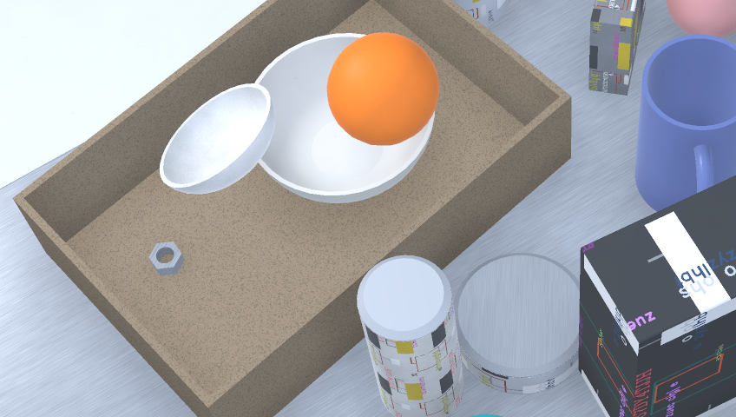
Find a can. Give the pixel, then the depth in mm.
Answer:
(519,322), 972 mm

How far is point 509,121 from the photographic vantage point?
3.548ft

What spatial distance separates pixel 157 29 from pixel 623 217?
1416 mm

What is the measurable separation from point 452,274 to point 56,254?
25.6 centimetres

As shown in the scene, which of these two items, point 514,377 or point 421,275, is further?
point 514,377

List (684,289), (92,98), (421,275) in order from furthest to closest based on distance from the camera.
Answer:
(92,98) > (421,275) > (684,289)

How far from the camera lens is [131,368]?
1024 millimetres

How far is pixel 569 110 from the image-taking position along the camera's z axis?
3.324ft

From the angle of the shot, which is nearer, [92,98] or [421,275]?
[421,275]

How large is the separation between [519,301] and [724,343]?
148mm

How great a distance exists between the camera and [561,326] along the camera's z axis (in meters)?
0.968

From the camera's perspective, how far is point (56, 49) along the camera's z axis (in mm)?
2346

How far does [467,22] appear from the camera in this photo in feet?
3.407

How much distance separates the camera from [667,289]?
0.830 metres

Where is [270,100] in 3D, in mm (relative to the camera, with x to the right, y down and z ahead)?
(-62, -68, 999)

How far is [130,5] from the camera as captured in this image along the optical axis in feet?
7.779

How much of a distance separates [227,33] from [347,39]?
0.267 feet

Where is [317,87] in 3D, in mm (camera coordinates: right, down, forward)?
(-35, -83, 1091)
